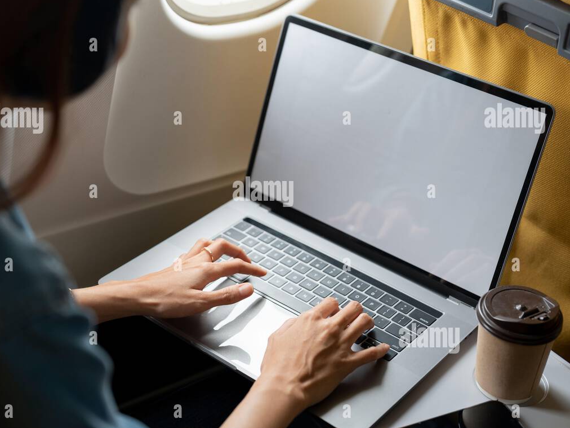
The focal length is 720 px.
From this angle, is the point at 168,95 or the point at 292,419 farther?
the point at 168,95

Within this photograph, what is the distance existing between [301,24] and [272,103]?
0.13 m

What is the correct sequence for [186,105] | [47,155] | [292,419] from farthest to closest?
[186,105]
[292,419]
[47,155]

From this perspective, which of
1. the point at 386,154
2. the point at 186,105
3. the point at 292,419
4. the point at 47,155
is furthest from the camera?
the point at 186,105

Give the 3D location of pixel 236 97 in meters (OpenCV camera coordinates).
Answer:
(-0.09, -0.21, 1.31)

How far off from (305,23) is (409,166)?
28 centimetres

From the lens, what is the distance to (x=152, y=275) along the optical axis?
40.3 inches

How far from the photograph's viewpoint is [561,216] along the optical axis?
3.16 ft

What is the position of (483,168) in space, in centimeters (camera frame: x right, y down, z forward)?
(26, -6, 95)

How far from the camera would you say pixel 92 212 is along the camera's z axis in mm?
1208

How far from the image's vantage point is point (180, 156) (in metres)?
1.28

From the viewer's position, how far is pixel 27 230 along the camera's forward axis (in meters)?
0.62

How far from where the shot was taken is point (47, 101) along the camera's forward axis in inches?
21.0

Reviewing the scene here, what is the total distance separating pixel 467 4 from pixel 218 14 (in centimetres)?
46

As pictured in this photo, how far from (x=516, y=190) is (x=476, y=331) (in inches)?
7.5

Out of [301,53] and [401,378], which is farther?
[301,53]

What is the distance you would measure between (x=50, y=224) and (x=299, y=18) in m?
0.51

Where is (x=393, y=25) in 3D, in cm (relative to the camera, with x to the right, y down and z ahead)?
(21, -35, 138)

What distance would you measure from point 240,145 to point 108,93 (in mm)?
327

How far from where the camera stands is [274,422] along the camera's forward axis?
79 cm

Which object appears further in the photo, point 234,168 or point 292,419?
point 234,168

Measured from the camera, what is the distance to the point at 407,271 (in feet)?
3.40

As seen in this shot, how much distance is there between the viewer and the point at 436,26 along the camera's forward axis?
105cm
